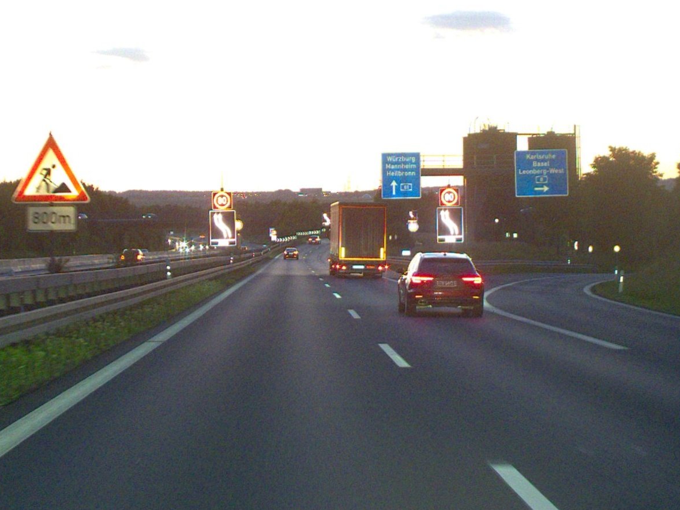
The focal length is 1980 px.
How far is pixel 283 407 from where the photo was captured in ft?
61.3

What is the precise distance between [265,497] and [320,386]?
9.57 metres

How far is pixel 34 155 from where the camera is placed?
2984cm

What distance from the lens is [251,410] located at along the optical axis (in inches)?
721

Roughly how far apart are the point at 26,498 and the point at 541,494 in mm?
3139

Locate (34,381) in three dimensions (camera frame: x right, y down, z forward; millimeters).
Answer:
(-3338, 1372, 21553)

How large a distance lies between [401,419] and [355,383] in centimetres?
435

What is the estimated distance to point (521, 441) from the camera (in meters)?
15.5

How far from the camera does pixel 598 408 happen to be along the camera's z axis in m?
18.9

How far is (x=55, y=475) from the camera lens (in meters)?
13.1

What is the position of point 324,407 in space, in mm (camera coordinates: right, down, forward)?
(-148, 1437, 18745)

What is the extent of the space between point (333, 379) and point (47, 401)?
4.46 metres

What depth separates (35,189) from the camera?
2992 cm

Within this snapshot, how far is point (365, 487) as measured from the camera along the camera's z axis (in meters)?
12.4

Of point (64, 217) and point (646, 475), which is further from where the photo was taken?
point (64, 217)

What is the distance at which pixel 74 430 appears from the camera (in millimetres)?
16188

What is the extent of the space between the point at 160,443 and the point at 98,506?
368 centimetres

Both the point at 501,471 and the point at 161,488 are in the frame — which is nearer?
the point at 161,488

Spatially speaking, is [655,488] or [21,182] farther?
[21,182]

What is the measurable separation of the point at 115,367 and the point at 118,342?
5.88 metres

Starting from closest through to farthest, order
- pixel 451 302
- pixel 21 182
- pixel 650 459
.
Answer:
1. pixel 650 459
2. pixel 21 182
3. pixel 451 302

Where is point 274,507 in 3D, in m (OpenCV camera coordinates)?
(-0.38, 1.44, 11.37)

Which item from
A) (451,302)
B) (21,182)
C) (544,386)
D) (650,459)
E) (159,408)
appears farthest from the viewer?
(451,302)
